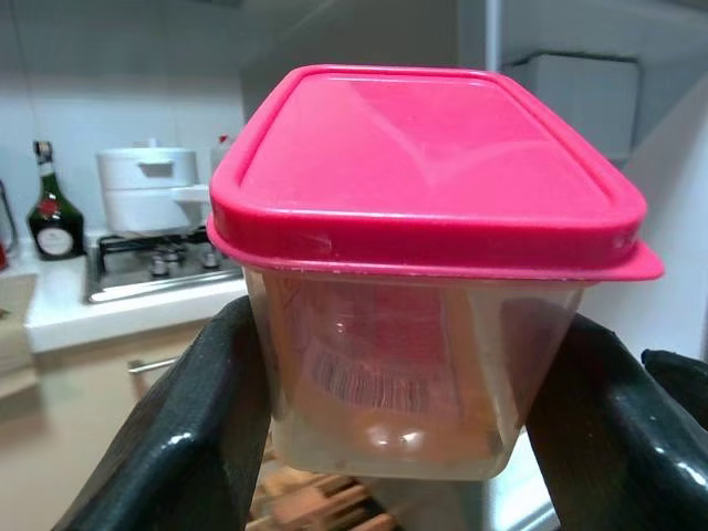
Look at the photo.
| camera-to-container at column 426, row 277 distance | 5.8 cm |
| line length the point at column 454, row 468 to the container at column 426, row 277 | 5.5 cm |
| camera-to-point at column 4, row 324 distance | 57.9 cm |
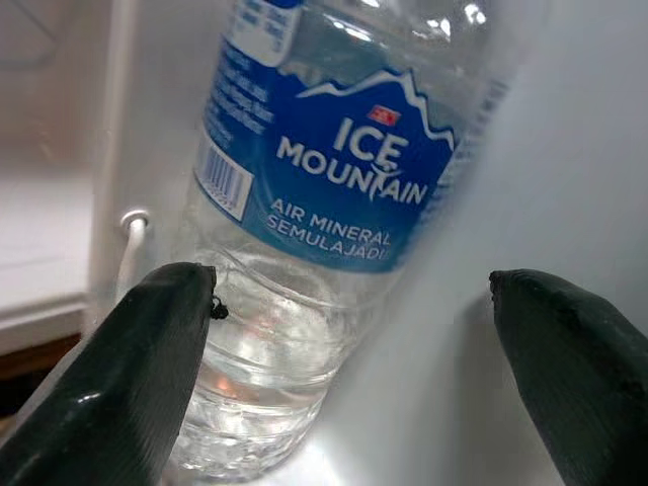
| camera-to-point at column 203, row 314 distance | 8.5 cm |
| line length the point at column 151, row 342 to the point at column 286, row 112 | 4.4 cm |
| camera-to-point at column 286, row 112 distance | 7.0 cm |
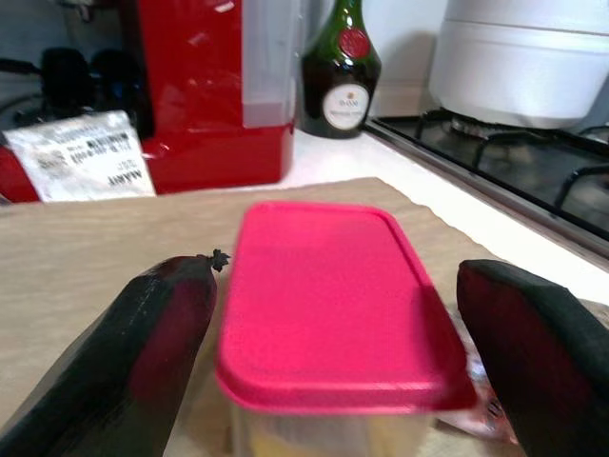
| camera-to-pink lid at column 329, row 304 distance | 10.8 cm |
| line length the pink lid at column 329, row 304 to the point at column 318, row 118 | 38.0 cm |
| camera-to-point at column 318, row 118 distance | 45.7 cm |
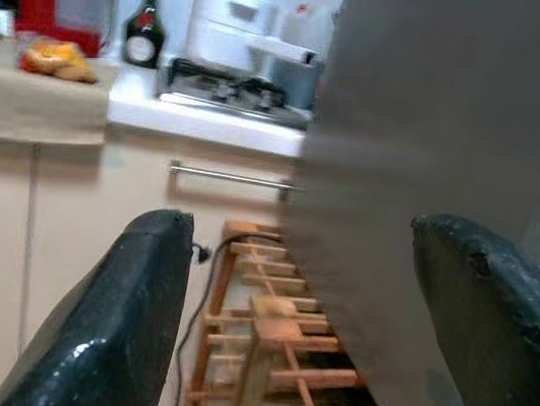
| camera-to-point at column 159, row 380 distance | 7.8 cm |
| line length the white cooker at column 235, row 24 to the dark bottle at column 140, row 36 | 23.9 cm |
| camera-to-white cooker at column 235, row 24 distance | 84.1 cm |
